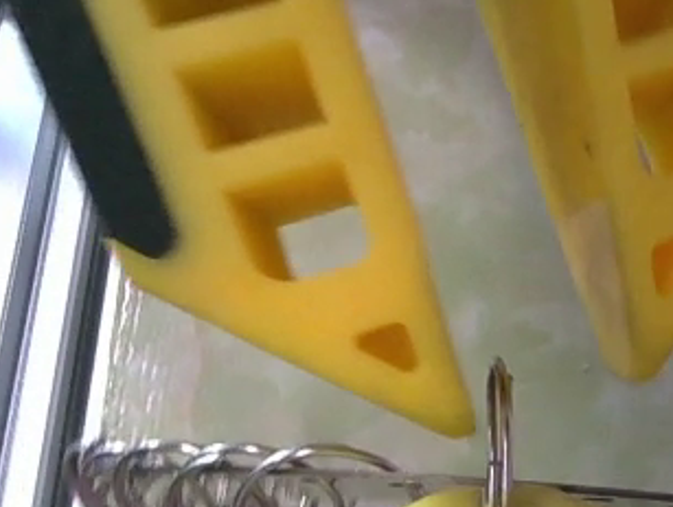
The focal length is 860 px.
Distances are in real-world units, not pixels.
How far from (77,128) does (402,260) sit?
30 mm

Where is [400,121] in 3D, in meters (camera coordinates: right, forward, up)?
(0.022, 0.295, 0.046)

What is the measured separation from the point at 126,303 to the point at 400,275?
0.688 ft

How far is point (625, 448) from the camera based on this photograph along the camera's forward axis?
25.5cm

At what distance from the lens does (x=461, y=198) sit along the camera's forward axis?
285 mm

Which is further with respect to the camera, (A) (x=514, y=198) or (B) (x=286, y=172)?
(A) (x=514, y=198)

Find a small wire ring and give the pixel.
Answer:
(496,429)

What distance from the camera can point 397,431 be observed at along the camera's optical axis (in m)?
0.260

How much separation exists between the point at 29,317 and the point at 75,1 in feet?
0.731

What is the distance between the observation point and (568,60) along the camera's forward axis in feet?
0.267

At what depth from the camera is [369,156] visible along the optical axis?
77 mm

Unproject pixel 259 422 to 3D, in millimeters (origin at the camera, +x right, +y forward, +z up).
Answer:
(-22, 263, -50)

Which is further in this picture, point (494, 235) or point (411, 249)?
point (494, 235)

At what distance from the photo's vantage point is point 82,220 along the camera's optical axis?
289 mm

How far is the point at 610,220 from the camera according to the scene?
8.1cm

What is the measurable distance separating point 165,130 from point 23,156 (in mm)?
239

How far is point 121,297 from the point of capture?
279 mm
